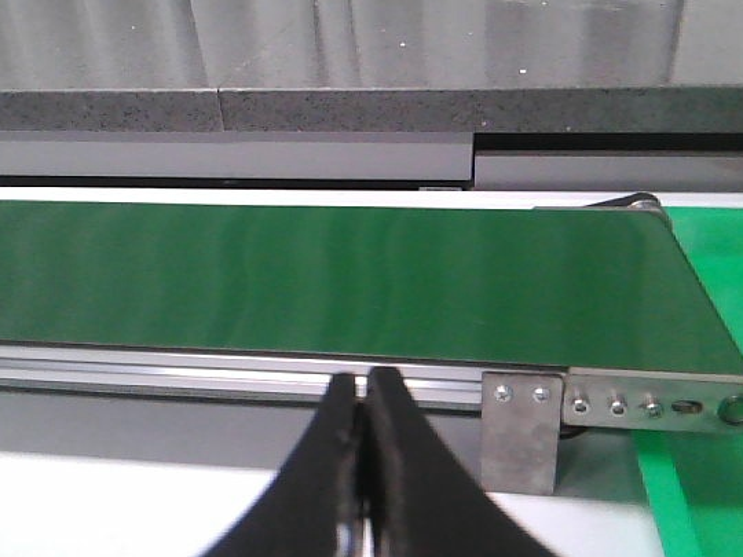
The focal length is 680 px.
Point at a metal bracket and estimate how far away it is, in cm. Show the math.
Location: (520, 400)
Endpoints: (482, 432), (559, 434)
Size in the image = √((559 − 482)² + (434 − 432)²) = 77 px
Physical size ≈ 3.3 cm
Distance = focal length × physical size ÷ size in the image = 680 × 3.3 ÷ 77 = 29.1 cm
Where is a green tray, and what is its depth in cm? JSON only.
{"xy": [725, 494], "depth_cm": 31.0}
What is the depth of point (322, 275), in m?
0.363
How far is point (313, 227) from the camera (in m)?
0.413
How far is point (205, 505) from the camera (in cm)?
32.3
